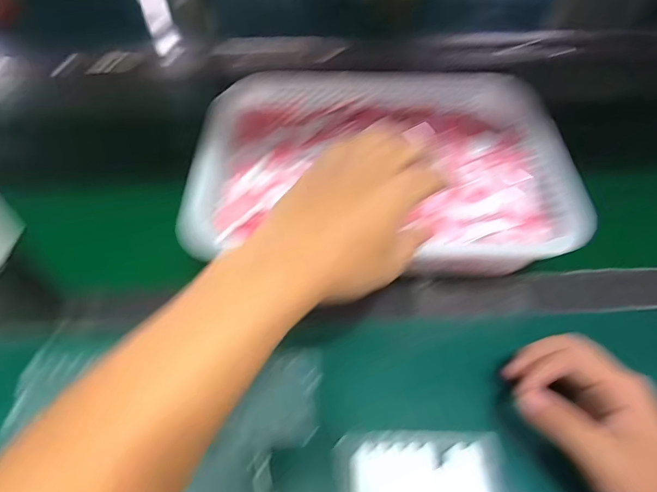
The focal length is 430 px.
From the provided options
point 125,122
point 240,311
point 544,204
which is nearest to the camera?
point 240,311

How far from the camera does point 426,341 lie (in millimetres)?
439

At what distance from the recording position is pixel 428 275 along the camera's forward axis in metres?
0.433

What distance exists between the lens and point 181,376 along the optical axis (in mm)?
190

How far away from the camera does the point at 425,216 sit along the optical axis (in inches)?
16.18

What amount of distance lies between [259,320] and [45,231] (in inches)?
26.46

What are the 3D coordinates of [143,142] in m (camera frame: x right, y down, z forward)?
(-0.352, -0.196, 0.817)

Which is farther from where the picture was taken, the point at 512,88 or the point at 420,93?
the point at 420,93

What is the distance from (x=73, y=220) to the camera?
2.461 ft

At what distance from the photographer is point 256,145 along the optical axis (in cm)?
50.3

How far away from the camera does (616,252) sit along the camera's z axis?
4.534 ft

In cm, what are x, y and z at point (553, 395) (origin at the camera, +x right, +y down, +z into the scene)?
(16.1, 10.7, 30.6)

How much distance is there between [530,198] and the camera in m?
0.434

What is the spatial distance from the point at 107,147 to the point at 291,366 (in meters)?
0.620

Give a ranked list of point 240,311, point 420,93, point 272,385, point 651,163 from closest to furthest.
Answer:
point 240,311 → point 272,385 → point 420,93 → point 651,163

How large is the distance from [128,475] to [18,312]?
300 mm

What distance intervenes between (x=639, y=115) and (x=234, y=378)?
1.312 metres

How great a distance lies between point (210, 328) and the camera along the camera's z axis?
0.659 ft

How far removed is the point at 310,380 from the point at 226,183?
0.740 ft

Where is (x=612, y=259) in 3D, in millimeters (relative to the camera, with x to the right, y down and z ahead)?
(931, 44, 1408)

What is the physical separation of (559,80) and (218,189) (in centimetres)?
124.1

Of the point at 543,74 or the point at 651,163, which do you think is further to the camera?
the point at 543,74

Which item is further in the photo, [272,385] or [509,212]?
[509,212]
